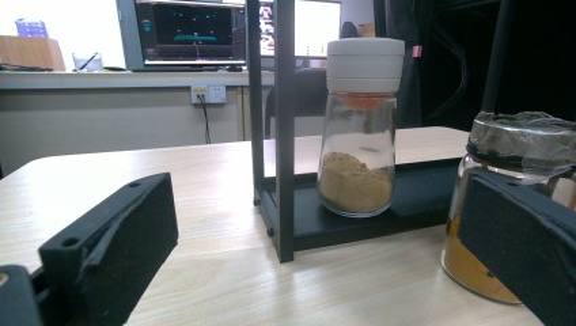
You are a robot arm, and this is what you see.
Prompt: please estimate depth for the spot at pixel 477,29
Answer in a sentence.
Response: That's 1.43m.

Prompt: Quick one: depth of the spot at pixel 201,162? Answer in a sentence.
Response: Its depth is about 0.54m.

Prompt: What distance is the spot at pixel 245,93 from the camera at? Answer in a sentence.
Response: It's about 1.64m away.

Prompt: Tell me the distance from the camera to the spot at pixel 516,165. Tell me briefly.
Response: Depth: 0.19m.

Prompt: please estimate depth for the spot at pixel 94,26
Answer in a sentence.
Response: I'd say 3.38m.

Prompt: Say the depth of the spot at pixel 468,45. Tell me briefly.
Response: 1.47m or so.

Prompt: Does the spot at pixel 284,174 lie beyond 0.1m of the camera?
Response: Yes

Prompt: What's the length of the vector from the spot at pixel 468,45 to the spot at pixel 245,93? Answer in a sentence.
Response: My estimate is 1.17m.

